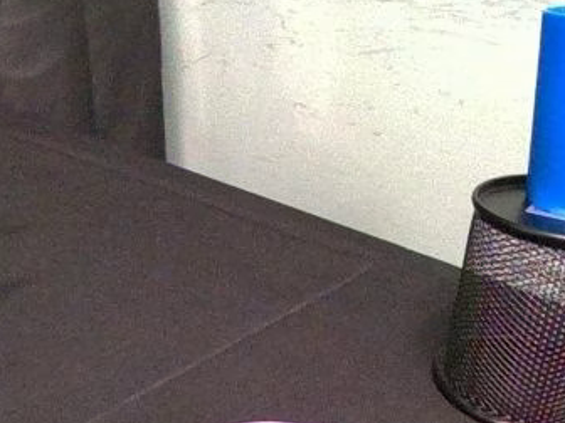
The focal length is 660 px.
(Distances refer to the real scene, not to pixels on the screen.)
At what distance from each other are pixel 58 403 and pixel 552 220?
241 millimetres

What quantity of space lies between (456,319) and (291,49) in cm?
62.6

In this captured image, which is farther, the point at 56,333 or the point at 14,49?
the point at 14,49

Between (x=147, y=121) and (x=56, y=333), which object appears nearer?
(x=56, y=333)

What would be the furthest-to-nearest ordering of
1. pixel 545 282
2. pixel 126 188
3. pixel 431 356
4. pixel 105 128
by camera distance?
pixel 105 128, pixel 126 188, pixel 431 356, pixel 545 282

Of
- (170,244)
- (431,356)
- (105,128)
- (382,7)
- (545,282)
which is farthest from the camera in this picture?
(105,128)

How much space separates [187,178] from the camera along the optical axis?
62.2 cm

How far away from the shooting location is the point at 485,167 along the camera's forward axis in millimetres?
734

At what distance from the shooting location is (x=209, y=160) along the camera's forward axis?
1.066 m

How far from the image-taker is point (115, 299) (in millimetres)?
404

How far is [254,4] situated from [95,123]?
0.886ft

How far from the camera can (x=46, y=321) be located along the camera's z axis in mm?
373

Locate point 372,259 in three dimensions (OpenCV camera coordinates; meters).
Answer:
(0.062, 0.035, 0.470)

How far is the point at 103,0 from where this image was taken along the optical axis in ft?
2.909

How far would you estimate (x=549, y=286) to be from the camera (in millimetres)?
280

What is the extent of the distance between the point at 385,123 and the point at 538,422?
548mm

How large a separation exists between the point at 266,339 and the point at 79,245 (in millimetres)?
181

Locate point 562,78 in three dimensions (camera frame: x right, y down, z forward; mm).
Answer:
(112, -53, 284)

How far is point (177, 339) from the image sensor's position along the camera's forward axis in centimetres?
36.4

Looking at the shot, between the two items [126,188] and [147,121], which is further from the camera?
[147,121]

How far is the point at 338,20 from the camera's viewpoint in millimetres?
826

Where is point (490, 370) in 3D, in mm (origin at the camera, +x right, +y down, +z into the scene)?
(95, 73, 306)

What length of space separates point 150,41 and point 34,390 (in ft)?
2.419
